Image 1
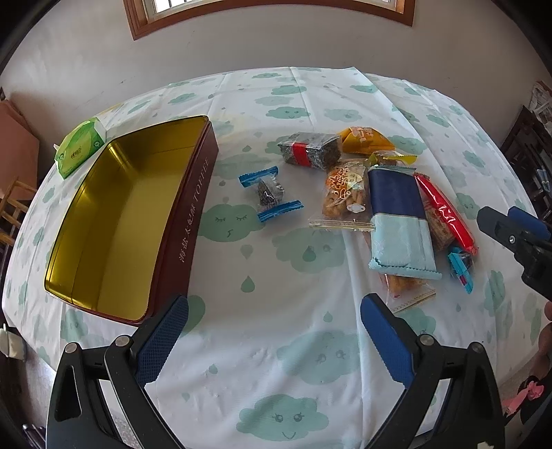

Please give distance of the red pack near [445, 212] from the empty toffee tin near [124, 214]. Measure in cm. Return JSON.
{"estimate_cm": 36.5}

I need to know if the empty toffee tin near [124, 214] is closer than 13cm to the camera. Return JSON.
{"estimate": false}

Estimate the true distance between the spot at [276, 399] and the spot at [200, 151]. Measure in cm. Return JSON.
{"estimate_cm": 23.2}

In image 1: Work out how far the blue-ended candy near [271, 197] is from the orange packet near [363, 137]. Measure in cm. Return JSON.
{"estimate_cm": 13.4}

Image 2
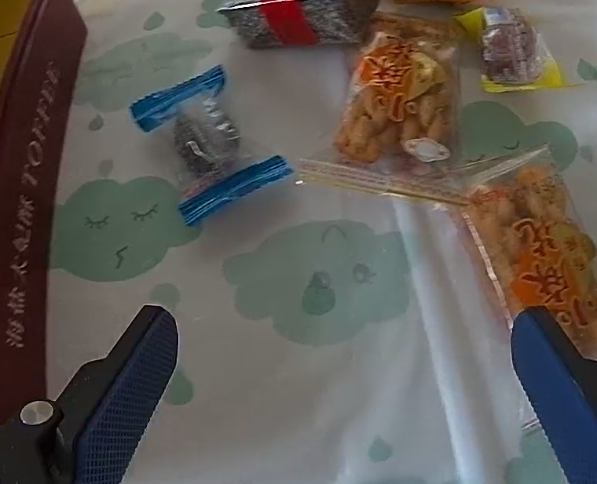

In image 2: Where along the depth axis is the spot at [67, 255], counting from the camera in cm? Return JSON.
{"estimate_cm": 17.9}

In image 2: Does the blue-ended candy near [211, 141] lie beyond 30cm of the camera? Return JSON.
{"estimate": false}

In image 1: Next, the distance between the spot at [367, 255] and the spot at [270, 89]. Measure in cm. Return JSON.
{"estimate_cm": 36.5}

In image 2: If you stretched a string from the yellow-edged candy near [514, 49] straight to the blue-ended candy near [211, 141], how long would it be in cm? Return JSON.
{"estimate_cm": 12.7}

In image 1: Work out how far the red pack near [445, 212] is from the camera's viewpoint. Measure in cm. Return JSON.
{"estimate_cm": 16.3}

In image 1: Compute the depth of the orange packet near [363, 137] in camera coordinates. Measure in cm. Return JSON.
{"estimate_cm": 21.5}

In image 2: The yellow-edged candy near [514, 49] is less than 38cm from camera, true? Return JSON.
{"estimate": true}

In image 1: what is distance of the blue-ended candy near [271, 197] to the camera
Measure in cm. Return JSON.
{"estimate_cm": 19.3}

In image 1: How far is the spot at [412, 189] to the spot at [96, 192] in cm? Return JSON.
{"estimate_cm": 37.9}

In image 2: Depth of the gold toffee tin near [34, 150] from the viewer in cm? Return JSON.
{"estimate_cm": 17.0}

